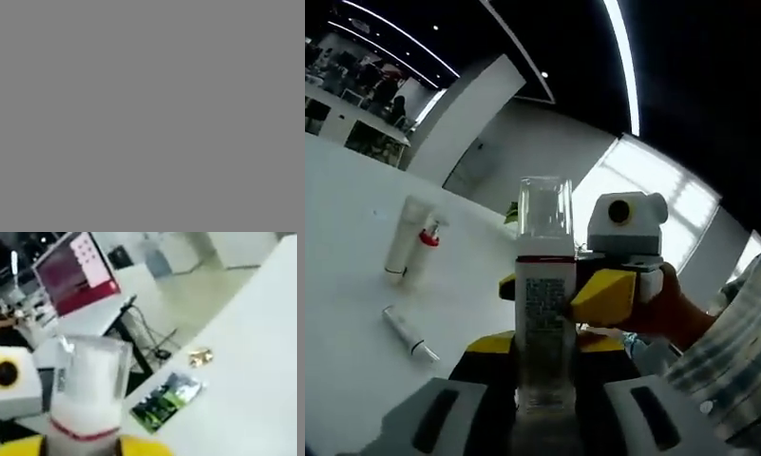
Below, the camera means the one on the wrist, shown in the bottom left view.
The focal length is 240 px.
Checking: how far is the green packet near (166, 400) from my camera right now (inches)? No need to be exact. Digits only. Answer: 20
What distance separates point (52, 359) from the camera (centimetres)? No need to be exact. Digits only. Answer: 57
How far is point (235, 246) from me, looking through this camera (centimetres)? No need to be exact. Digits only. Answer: 260
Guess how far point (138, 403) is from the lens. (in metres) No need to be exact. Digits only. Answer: 0.54
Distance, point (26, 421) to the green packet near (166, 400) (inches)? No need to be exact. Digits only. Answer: 14
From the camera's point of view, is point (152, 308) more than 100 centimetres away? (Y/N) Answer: Y.
